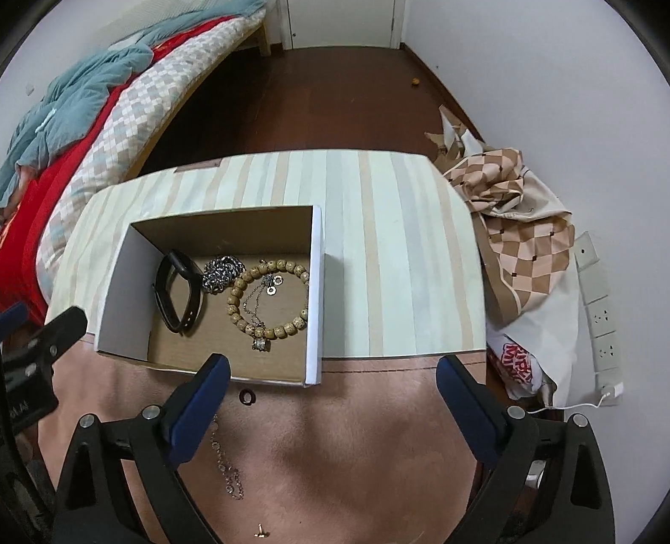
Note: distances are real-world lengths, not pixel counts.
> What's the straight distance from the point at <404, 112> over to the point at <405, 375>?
Approximately 1245 millimetres.
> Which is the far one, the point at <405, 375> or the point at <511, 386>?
The point at <511, 386>.
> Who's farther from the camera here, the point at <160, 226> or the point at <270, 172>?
The point at <270, 172>.
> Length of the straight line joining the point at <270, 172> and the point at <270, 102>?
Approximately 1139 millimetres.
